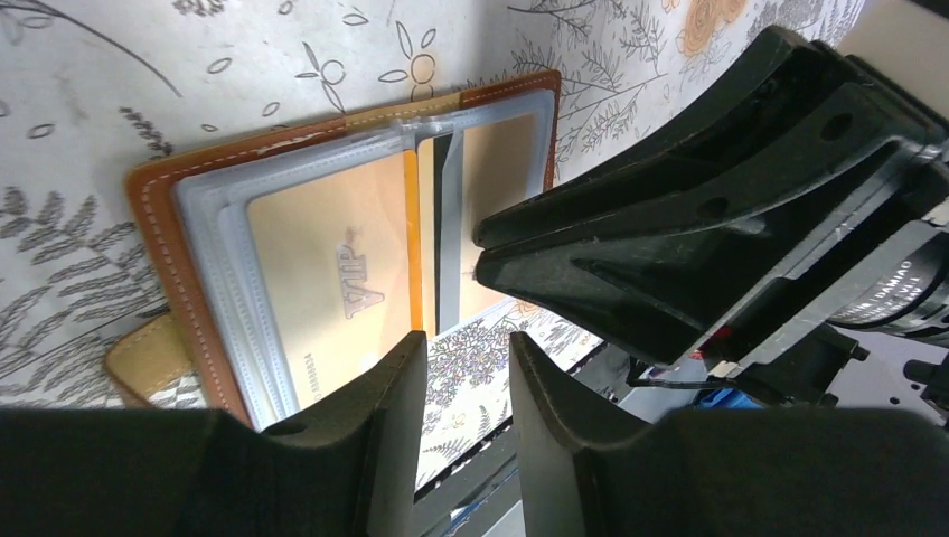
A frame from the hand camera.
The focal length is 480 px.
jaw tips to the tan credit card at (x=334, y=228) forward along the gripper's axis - 0.016 m
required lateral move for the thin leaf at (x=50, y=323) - left
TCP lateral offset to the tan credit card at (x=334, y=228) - 0.039 m left
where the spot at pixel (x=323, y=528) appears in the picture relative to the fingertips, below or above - below
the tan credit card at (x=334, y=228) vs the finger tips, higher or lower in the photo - higher
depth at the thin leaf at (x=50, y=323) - 0.111 m
